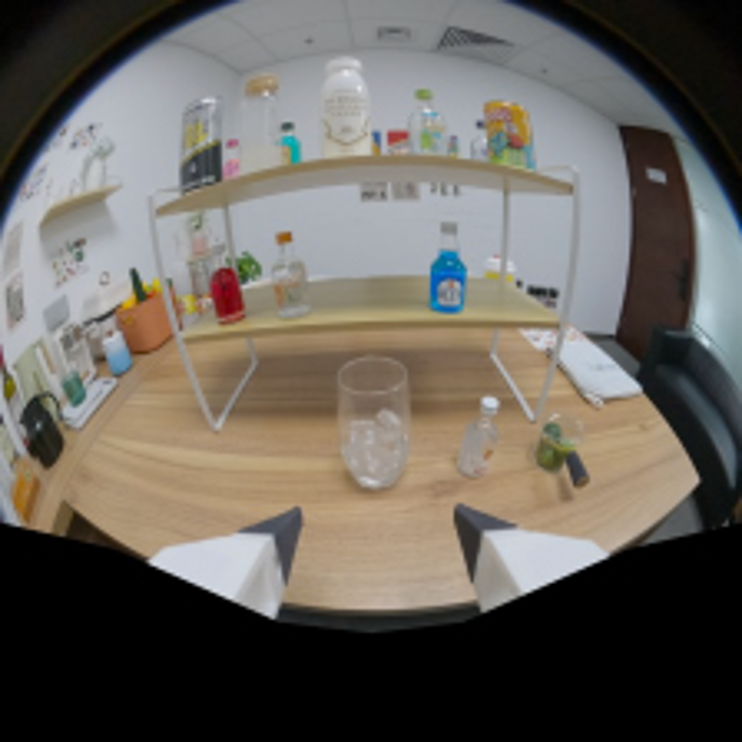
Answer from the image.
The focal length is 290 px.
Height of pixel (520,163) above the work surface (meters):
0.338
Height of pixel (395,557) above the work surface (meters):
0.000
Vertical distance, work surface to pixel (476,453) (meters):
0.043
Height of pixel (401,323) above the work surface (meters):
0.156
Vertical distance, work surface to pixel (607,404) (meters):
0.000
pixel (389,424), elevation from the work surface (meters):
0.103
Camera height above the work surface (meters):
0.272
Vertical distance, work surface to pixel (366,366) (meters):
0.129
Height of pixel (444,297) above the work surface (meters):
0.179
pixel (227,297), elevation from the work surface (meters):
0.193
